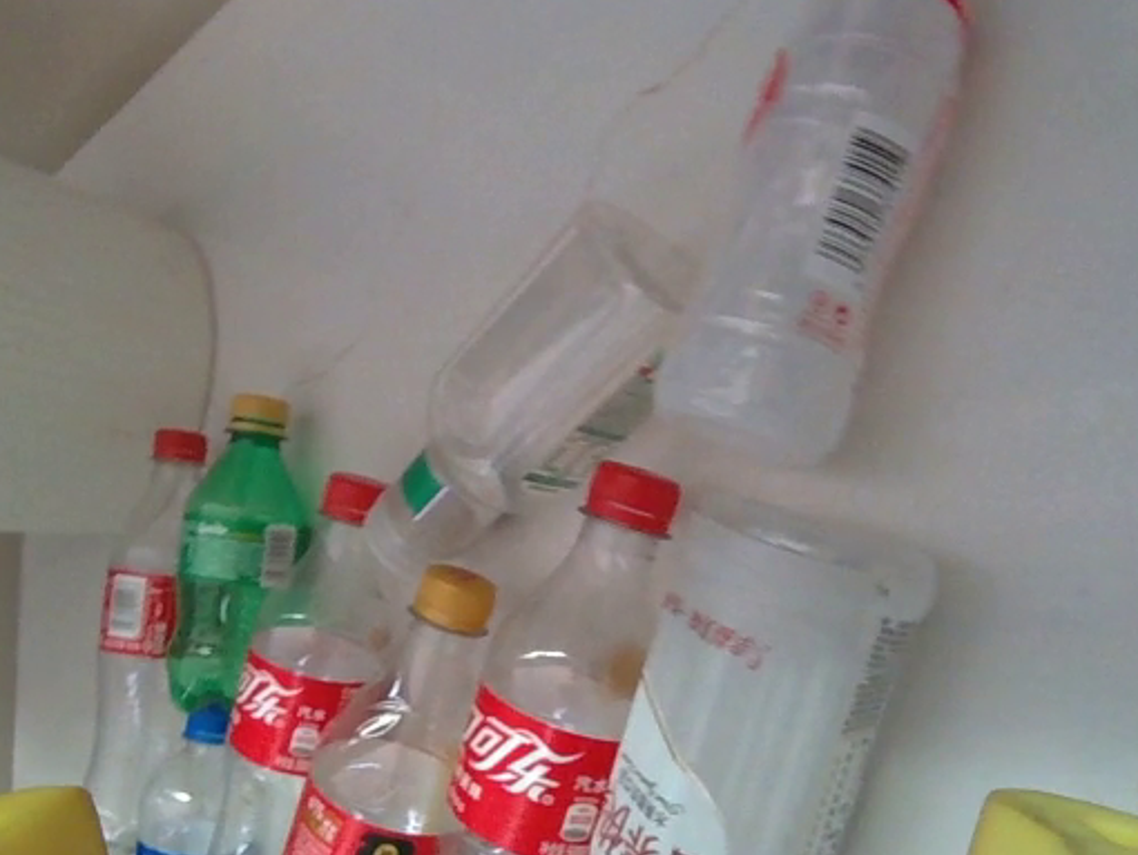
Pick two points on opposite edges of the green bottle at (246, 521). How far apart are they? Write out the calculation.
Real size ≈ 15.7 cm
Edges: (225, 706), (261, 396)
Size in the image = √((261 − 225)² + (706 − 396)²) = 312 px
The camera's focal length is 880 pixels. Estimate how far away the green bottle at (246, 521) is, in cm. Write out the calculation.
Distance = focal length × real size ÷ size in the image = 880 × 15.7 ÷ 312 = 44.3 cm
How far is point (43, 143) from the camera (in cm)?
75.0
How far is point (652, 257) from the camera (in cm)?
29.5
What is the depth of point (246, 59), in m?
0.56
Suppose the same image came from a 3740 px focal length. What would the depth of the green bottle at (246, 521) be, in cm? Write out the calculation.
Distance = focal length × real size ÷ size in the image = 3740 × 15.7 ÷ 312 = 188.2 cm
